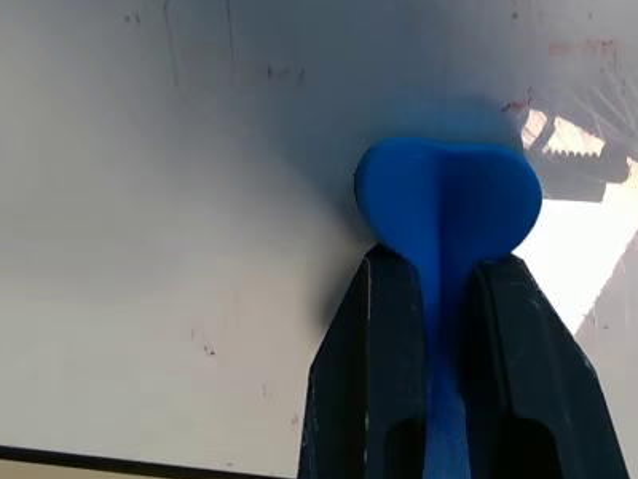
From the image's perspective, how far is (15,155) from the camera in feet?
0.46

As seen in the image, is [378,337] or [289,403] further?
[289,403]

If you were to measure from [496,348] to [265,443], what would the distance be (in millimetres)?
105

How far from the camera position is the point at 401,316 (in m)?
0.10

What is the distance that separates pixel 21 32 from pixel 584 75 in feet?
0.36

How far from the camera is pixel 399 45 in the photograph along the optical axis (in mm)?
119

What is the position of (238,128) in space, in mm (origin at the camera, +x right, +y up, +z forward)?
(-16, 23, 132)

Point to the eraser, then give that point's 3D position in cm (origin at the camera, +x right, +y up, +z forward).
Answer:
(447, 203), at (2.3, 0.6, 11.1)

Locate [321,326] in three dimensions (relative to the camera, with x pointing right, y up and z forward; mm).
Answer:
(1, -21, 158)

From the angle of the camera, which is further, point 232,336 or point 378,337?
point 232,336

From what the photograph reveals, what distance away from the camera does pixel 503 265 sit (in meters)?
0.11

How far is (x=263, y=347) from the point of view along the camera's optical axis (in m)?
0.16

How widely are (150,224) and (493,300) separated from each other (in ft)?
0.27

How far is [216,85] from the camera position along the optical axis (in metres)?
0.13

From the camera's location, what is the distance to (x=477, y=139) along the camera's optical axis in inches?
5.03

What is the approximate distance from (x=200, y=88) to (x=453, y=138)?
5.2 centimetres

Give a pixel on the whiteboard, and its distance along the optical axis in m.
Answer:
(78, 232), 0.148 m

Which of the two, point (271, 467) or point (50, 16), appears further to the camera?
point (271, 467)

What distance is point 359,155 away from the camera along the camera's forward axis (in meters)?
0.13
